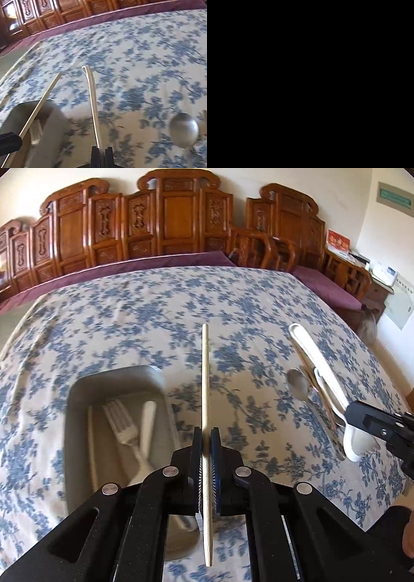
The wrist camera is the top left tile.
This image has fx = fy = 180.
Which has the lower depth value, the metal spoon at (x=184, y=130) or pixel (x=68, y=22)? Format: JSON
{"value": "metal spoon at (x=184, y=130)"}
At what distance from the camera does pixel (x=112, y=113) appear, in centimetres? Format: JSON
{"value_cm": 31.7}
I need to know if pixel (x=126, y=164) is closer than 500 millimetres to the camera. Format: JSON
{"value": true}
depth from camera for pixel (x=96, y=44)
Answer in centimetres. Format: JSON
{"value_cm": 57.9}
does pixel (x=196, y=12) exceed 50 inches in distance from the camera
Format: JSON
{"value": false}
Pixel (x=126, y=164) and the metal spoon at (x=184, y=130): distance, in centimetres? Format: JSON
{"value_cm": 9.4}
